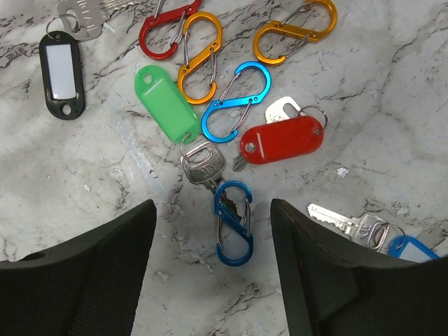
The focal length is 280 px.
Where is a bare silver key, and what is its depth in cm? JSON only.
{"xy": [92, 13], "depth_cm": 15.4}
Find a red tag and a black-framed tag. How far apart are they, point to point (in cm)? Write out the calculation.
Red tag: pixel (296, 136), depth: about 15.6 cm
Black-framed tag: pixel (59, 52), depth: about 15.2 cm
Gap in the image plane: about 14.1 cm
Depth gap = 15.6 - 15.2 = 0.4 cm
Total distance = sqrt(gap in the image plane^2 + depth gap^2) = sqrt(14.1^2 + 0.4^2) = 14.1 cm
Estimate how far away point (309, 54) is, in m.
0.159
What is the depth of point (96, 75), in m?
0.157
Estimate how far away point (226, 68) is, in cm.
15.8
